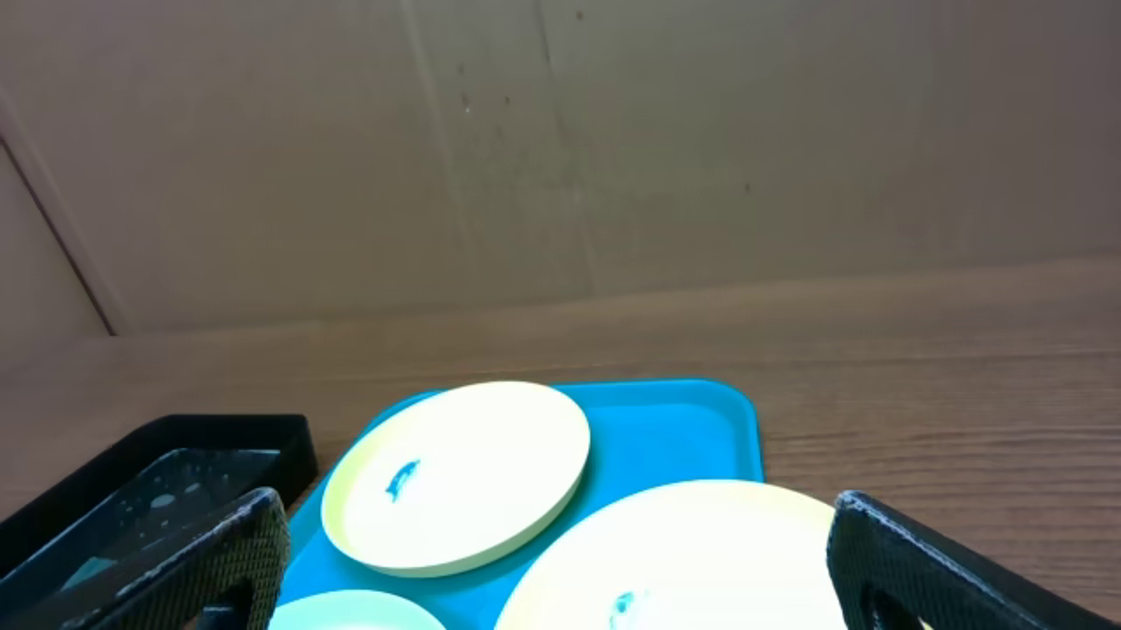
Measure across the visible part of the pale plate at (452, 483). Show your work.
Actual size ≈ 18.3 cm
Edge pixels: (330, 539), (586, 421)
Size in the image = √((586 - 330)² + (539 - 421)²) = 282 px
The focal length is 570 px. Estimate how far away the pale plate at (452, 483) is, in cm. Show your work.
Depth = focal length · actual size / size in the image = 570 · 18.3 / 282 = 37.0 cm
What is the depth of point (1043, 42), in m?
0.450
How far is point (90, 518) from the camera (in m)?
0.439
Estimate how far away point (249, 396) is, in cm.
59.5
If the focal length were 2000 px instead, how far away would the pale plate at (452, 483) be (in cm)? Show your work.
Depth = focal length · actual size / size in the image = 2000 · 18.3 / 282 = 129.8 cm
